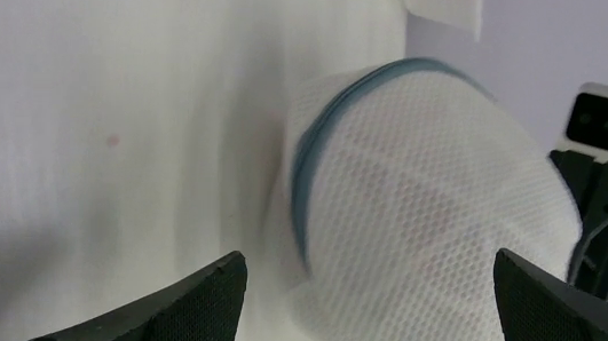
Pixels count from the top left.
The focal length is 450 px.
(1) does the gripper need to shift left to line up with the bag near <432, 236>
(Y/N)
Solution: N
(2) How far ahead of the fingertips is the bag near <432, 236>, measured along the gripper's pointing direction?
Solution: 2.6 cm
